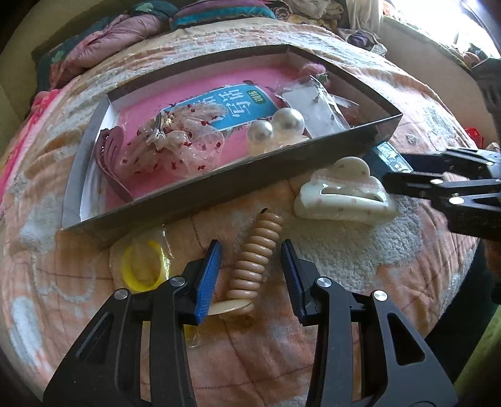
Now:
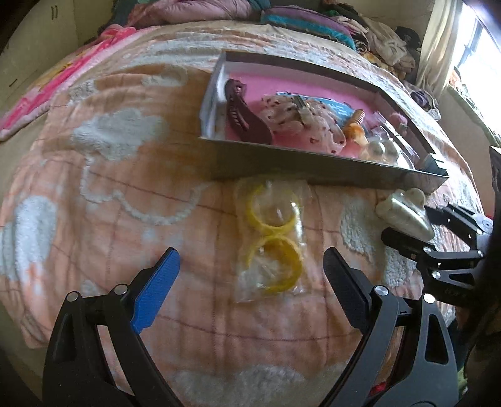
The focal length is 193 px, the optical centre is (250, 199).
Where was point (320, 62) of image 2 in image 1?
[225, 47]
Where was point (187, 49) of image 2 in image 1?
[90, 100]
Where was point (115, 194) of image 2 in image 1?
[52, 285]
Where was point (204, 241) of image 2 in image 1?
hidden
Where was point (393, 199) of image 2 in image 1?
[303, 194]
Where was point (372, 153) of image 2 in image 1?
[256, 141]
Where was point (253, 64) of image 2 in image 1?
[137, 90]
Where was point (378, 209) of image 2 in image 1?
[296, 208]
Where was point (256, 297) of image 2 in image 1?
hidden
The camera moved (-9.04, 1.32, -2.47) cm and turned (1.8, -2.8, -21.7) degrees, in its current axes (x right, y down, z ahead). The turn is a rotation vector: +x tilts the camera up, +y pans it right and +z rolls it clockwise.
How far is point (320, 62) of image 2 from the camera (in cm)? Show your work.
Match in image 1: (225, 47)
Lens distortion: too large to triangulate
Depth by eye ~ 38.7 cm
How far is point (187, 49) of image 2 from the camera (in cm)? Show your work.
Match in image 1: (90, 100)
Lens distortion: too large to triangulate
Depth by eye ~ 31.0 cm
